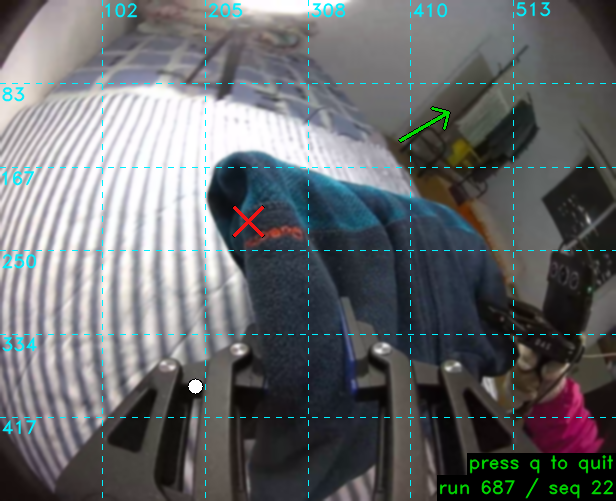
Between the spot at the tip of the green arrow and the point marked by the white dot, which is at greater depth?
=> the spot at the tip of the green arrow
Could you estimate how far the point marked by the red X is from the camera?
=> 9.7 cm
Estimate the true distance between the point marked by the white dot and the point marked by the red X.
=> 6.9 cm
